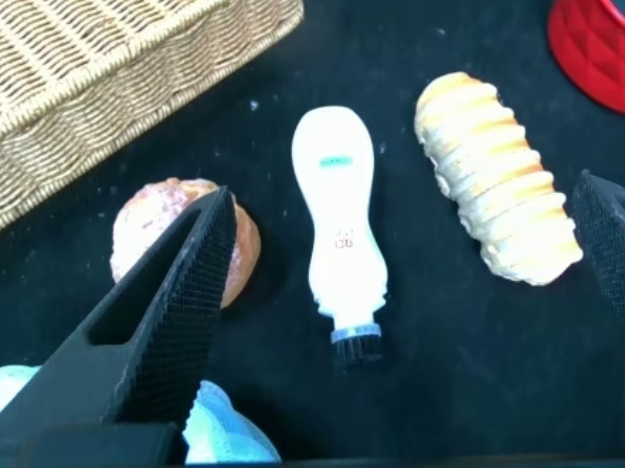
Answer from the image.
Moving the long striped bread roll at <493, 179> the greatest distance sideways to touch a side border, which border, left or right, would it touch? left
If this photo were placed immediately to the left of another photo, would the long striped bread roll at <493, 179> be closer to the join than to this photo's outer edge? yes
